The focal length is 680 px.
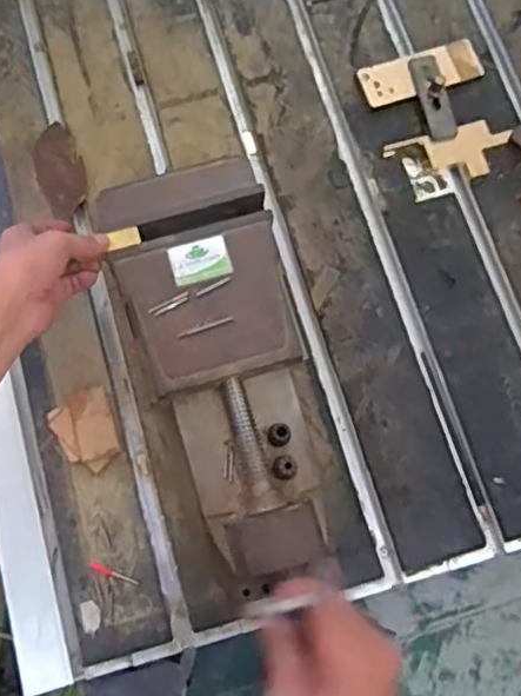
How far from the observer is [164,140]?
726 mm

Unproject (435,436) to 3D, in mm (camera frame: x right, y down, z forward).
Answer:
(169, 85, 672)

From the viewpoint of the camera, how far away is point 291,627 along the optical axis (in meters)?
0.414

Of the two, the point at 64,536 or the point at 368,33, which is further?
the point at 368,33

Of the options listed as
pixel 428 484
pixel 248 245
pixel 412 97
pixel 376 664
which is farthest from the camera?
pixel 412 97

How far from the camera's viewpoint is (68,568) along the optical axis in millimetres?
629

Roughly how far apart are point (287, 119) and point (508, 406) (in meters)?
0.377

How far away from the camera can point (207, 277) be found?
0.584 metres

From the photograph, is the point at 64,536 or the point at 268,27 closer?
the point at 64,536

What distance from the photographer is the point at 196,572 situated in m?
0.625

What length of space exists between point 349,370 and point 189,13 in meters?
0.446

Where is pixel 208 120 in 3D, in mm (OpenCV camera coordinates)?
(-57, -248, 734)

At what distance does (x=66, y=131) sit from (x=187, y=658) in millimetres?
962

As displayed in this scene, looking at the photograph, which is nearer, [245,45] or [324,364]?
[324,364]

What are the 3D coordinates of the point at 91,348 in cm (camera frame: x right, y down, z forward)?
(-17.2, 0.0, 68.3)

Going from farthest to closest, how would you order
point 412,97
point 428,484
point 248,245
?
point 412,97, point 428,484, point 248,245

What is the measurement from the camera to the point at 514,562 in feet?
4.529

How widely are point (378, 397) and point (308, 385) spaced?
0.069 m

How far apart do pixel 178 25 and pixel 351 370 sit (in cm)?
43.8

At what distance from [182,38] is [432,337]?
43.3cm

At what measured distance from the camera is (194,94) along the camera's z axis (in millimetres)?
742

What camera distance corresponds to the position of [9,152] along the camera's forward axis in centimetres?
71.6

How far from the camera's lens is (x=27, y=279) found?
0.506 metres
